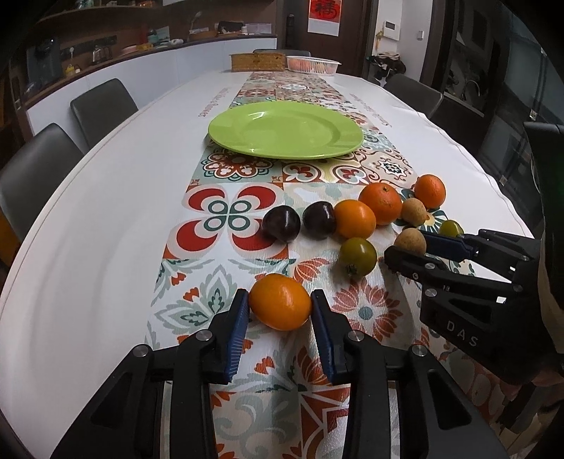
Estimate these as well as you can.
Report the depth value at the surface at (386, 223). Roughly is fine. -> 17 cm
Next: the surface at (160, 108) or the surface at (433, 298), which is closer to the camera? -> The surface at (433, 298)
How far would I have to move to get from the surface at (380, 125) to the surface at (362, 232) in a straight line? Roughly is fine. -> 34 cm
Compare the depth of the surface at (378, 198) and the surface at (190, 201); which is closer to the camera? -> The surface at (378, 198)
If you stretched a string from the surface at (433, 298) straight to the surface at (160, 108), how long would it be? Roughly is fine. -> 62 cm
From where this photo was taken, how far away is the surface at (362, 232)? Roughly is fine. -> 15 cm
